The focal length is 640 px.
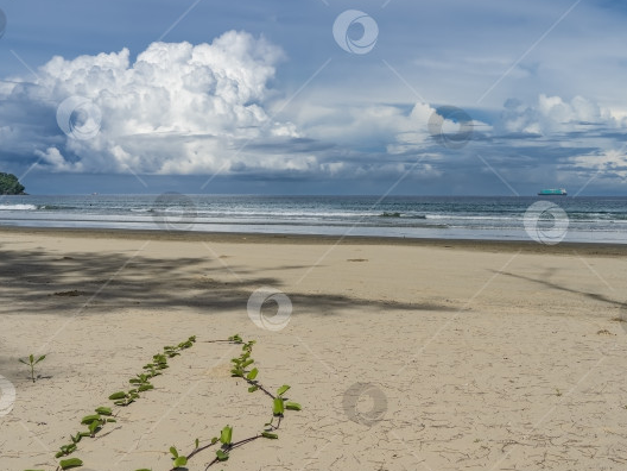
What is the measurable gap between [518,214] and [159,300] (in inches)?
2001

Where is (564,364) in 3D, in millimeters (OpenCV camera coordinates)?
(2288, 1174, 5763)

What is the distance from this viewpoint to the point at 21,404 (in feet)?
15.5

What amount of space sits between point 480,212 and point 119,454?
197 feet

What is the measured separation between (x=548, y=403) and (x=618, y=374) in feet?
3.85

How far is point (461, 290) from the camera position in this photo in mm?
11060

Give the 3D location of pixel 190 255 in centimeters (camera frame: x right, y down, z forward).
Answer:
(-331, 53, 1743)

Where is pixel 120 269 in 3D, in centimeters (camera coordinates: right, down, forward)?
(-408, 72, 1375)

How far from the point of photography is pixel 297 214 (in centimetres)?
5581

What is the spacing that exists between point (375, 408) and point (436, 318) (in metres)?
3.59

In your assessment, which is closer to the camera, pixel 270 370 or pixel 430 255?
pixel 270 370

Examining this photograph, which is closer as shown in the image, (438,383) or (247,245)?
(438,383)

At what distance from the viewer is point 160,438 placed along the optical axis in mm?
4137

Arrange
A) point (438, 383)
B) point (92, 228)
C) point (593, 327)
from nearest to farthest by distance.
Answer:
point (438, 383), point (593, 327), point (92, 228)

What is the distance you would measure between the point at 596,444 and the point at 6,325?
245 inches

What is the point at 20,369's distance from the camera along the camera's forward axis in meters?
5.59

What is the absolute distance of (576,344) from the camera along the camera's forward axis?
6590mm

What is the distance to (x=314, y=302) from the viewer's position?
31.0 ft

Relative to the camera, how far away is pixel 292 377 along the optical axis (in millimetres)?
5377

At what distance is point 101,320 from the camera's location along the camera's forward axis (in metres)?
7.72

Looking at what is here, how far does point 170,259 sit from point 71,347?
9.76 meters

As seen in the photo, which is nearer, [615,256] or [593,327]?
[593,327]

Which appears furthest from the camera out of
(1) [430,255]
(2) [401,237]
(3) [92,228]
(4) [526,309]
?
(3) [92,228]
